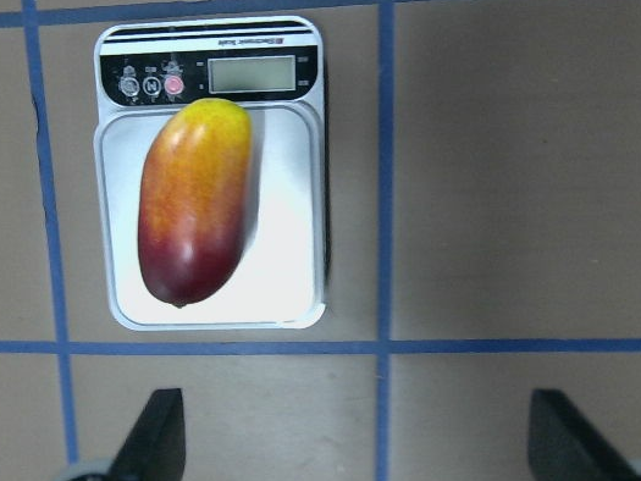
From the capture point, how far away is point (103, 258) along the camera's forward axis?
425 millimetres

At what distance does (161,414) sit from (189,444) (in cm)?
34.8

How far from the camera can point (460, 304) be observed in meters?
0.419

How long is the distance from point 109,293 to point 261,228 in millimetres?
126

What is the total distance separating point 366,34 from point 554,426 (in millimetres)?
306

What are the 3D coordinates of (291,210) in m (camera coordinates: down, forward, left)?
(-0.021, 0.389, 0.020)

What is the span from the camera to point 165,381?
44.3cm

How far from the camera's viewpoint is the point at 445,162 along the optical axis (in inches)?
15.63

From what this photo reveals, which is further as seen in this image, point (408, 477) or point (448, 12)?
point (408, 477)

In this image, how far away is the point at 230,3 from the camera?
1.237 ft

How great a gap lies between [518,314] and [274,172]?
0.673ft

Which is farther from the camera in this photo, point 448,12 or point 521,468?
point 521,468

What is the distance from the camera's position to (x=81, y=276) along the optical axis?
428 mm

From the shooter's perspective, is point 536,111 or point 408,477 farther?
point 408,477

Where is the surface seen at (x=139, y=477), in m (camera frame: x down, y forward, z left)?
(0.047, 0.113, 0.036)

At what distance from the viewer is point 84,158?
408 mm

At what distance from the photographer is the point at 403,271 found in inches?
16.31

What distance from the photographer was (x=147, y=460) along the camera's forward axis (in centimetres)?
11.7

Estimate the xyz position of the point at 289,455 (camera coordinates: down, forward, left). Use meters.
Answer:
(0.170, 0.450, 0.024)

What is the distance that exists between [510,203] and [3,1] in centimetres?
38.8

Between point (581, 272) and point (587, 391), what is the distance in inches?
3.60
